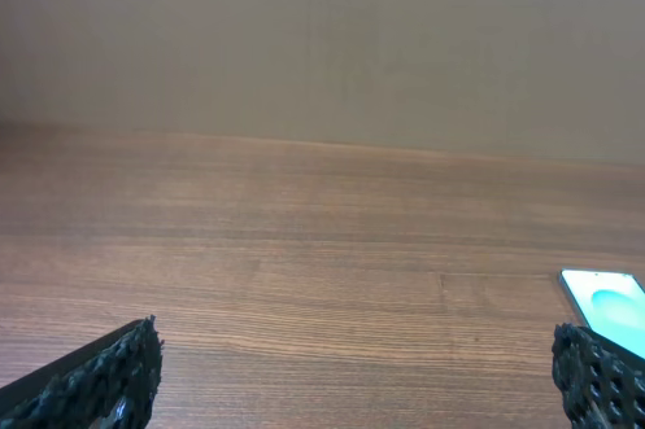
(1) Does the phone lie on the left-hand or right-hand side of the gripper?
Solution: Right
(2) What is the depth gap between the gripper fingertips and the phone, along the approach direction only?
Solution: 20.4 cm
